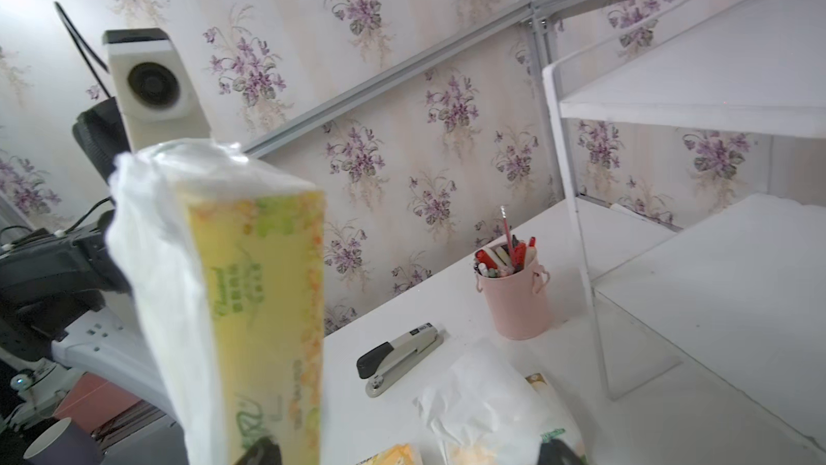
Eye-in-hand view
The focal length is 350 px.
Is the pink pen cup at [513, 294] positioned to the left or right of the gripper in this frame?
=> right
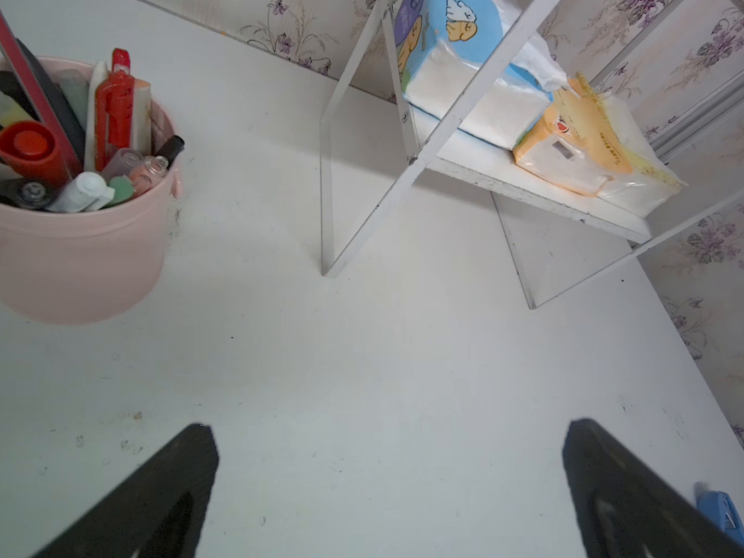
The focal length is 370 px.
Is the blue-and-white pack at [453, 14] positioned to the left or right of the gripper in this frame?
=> right
